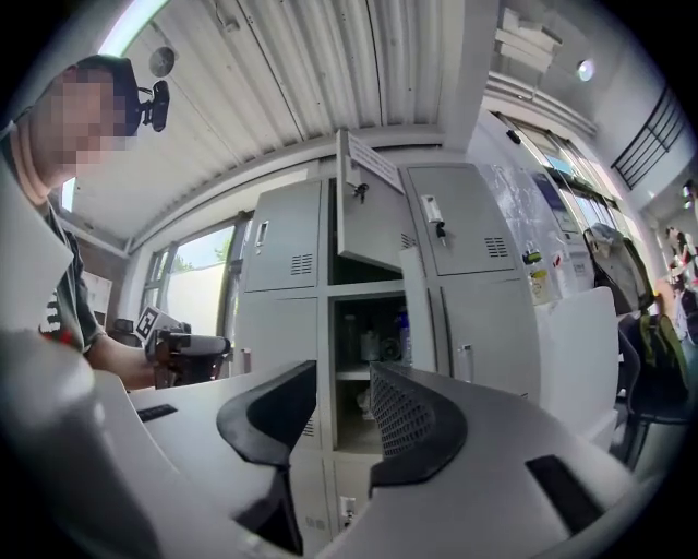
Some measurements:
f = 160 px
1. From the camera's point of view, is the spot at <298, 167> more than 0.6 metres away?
Yep
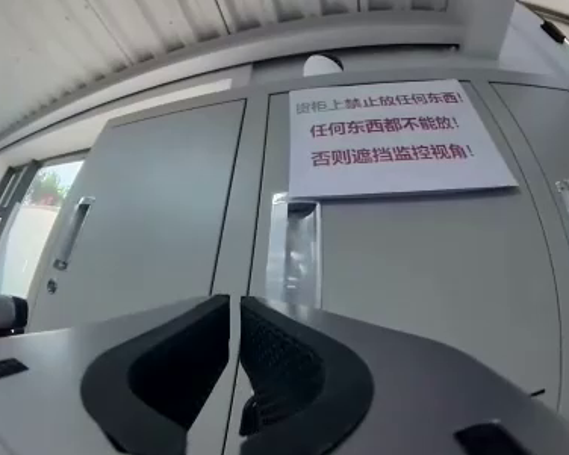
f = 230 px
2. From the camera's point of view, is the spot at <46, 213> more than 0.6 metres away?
Yep
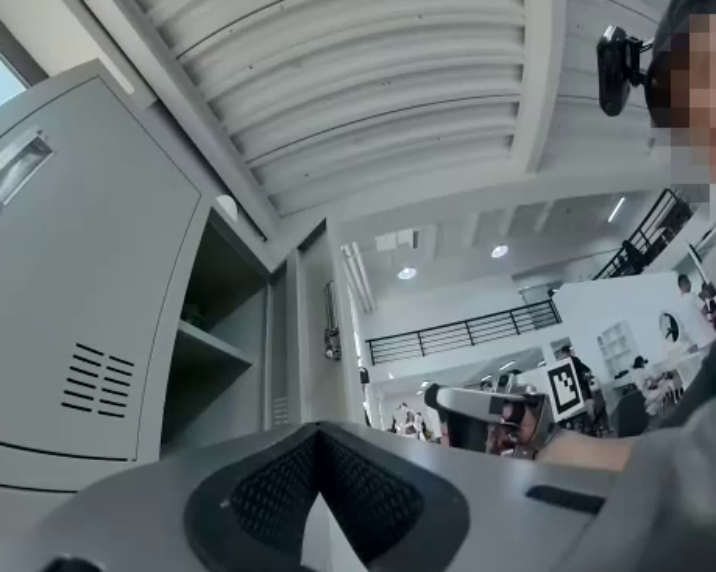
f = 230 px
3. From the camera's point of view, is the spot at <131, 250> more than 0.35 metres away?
Nope
